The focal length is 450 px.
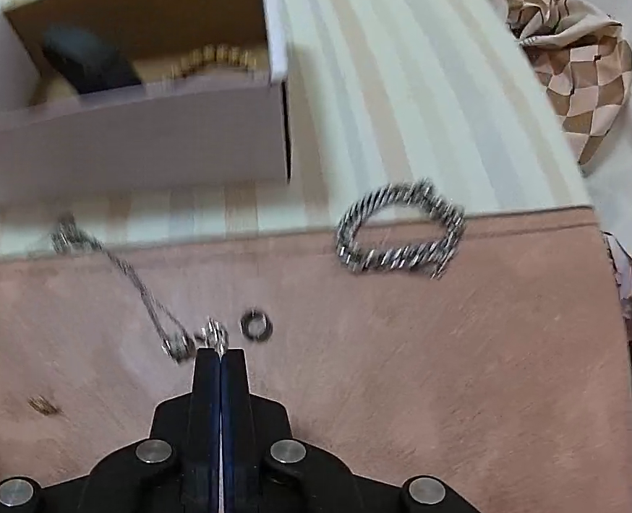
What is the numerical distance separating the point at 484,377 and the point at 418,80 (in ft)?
0.580

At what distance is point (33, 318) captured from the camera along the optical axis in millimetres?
187

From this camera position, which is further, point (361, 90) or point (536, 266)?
point (361, 90)

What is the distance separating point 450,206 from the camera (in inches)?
8.62

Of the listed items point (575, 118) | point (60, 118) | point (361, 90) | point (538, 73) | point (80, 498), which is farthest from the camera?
point (538, 73)

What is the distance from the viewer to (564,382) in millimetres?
183

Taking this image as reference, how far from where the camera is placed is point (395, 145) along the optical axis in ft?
0.774

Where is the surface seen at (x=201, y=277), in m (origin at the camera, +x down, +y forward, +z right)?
(0.010, 0.201, -0.052)

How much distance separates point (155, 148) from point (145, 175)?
2.3cm

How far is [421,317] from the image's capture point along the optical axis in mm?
196

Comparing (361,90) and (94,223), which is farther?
(361,90)

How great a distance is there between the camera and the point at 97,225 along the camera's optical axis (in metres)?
0.211

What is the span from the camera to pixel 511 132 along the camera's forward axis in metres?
0.244

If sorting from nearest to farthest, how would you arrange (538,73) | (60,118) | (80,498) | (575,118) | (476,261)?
(80,498) → (60,118) → (476,261) → (575,118) → (538,73)

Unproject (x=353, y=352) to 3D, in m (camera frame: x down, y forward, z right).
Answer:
(0.041, 0.188, 0.017)

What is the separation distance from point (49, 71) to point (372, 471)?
0.318m

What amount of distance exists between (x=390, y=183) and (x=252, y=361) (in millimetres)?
112

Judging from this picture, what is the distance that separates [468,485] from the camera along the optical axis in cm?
16.4

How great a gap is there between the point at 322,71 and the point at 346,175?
80 millimetres

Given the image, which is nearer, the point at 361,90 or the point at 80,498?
the point at 80,498

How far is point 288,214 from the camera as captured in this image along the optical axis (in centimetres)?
21.6

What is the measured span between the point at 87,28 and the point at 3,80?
0.065 metres

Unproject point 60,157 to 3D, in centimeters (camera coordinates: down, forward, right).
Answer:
(-4.7, 18.2, -11.9)
